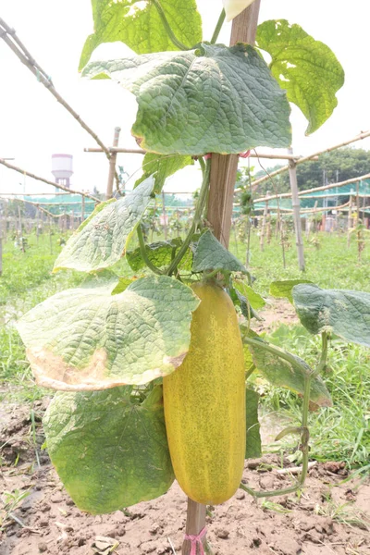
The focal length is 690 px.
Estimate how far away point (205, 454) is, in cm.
77.0
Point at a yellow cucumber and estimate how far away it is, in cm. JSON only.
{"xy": [209, 402], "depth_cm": 76.6}
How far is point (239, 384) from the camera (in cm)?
77.6
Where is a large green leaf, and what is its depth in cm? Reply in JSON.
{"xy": [203, 99], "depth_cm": 72.4}
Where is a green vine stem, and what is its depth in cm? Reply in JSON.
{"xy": [302, 447], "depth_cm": 90.2}
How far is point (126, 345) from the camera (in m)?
0.735
